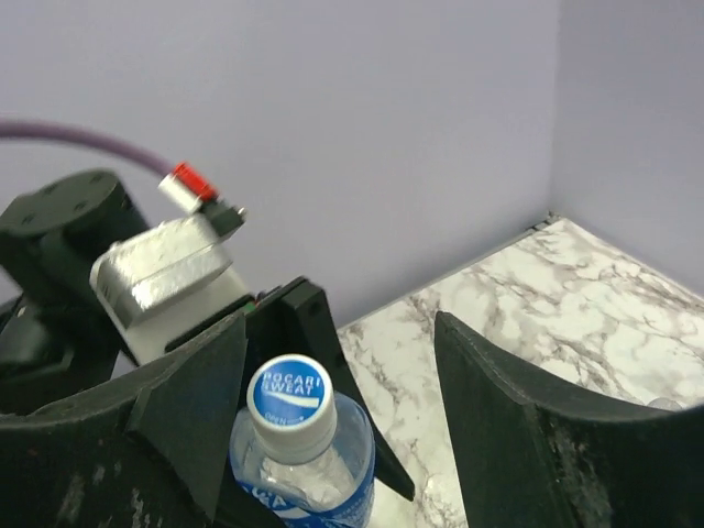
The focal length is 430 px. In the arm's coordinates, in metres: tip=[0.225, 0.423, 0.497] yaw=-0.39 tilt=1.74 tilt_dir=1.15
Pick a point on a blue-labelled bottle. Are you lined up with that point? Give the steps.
Blue-labelled bottle: at (301, 442)
Spot straight below the gripper: (373, 422)
Offset right in the image ≈ -0.017 m
Offset up in the image ≈ -0.030 m
Image right, in the arm's axes = (cos(yaw), sin(yaw)) = (cos(-0.39), sin(-0.39)) = (0.925, -0.380)
Image up, in the arm's axes = (-sin(yaw), cos(yaw)) = (0.380, 0.925)
Move = offset right × image right + offset up × image up = -0.017 × (0.925, -0.380) + (-0.030) × (0.380, 0.925) = (-0.027, -0.021) m
Goal = tip + move = (0.225, 0.423) + (-0.027, -0.021) = (0.198, 0.402) m
Length of the move = √((-0.027)² + (-0.021)²) = 0.034 m
Lined up (within 0.02 m)? 0.034 ≥ 0.02, so no
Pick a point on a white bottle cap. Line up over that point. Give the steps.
White bottle cap: at (289, 393)
Spot straight below the gripper: (373, 422)
Offset right in the image ≈ -0.018 m
Offset up in the image ≈ -0.018 m (measured parallel to the ground, though from here the point appears above the landing spot)
Image right, in the arm's axes = (cos(yaw), sin(yaw)) = (cos(-0.39), sin(-0.39)) = (0.925, -0.380)
Image up, in the arm's axes = (-sin(yaw), cos(yaw)) = (0.380, 0.925)
Move = offset right × image right + offset up × image up = -0.018 × (0.925, -0.380) + (-0.018) × (0.380, 0.925) = (-0.023, -0.010) m
Goal = tip + move = (0.225, 0.423) + (-0.023, -0.010) = (0.202, 0.413) m
Length of the move = √((-0.023)² + (-0.010)²) = 0.025 m
Lined up to begin with (within 0.02 m)? 0.025 ≥ 0.02, so no
